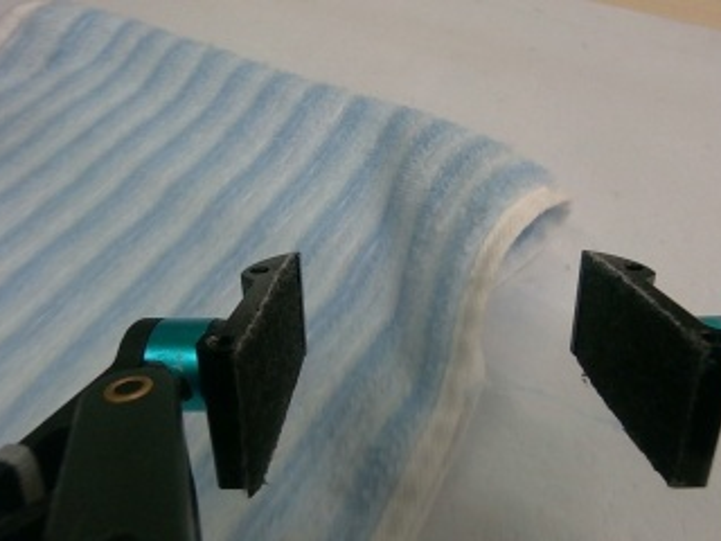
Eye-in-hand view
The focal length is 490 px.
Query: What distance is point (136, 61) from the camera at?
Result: About 0.240 meters from the camera.
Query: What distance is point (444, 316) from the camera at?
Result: About 0.132 meters from the camera.
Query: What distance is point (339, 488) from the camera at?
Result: About 0.120 meters from the camera.
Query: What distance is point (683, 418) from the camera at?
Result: About 0.067 meters from the camera.
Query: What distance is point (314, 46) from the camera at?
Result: About 0.234 meters from the camera.
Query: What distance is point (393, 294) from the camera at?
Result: About 0.147 meters from the camera.
